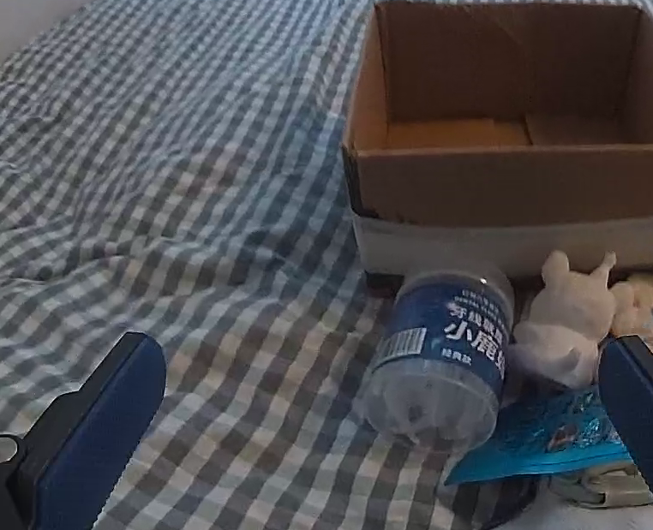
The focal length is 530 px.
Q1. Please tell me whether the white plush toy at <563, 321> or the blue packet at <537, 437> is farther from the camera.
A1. the white plush toy

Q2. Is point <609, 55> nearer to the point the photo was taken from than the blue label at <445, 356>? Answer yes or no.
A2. no

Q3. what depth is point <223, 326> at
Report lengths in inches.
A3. 11.1 inches

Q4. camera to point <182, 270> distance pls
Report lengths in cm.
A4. 32.3 centimetres

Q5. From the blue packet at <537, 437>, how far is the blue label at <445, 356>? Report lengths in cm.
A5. 5.8 centimetres

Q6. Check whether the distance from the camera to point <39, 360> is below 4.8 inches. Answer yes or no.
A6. no

